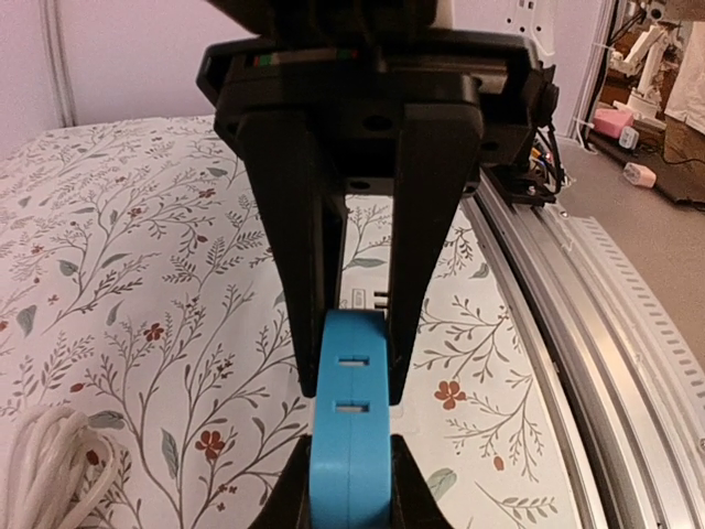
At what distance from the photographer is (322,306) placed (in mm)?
103

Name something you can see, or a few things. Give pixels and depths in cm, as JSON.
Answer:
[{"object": "plug", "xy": [350, 409], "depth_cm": 7.8}, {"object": "strip", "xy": [371, 295], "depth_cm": 25.8}, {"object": "aluminium rail", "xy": [595, 364], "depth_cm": 21.6}]

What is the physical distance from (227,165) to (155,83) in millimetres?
349

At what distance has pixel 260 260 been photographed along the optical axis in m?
0.278

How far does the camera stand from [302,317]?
0.097 metres

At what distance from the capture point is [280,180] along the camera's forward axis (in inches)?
3.60

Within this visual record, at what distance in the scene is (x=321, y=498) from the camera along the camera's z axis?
0.063 m

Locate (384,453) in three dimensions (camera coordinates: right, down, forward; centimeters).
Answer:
(0.7, 3.9, 6.8)

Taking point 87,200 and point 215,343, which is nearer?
point 215,343

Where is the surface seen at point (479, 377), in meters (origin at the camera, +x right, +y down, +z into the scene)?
(0.078, 0.071, 0.208)

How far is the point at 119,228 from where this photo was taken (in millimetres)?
299

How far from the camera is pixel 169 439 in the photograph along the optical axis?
16.2cm

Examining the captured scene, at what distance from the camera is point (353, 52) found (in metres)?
0.089

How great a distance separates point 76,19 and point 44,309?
0.622 meters

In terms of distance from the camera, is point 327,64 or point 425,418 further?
point 425,418

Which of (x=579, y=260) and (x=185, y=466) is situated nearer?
(x=185, y=466)

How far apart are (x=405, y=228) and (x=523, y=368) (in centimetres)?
17.3

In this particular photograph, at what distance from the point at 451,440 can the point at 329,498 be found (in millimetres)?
134
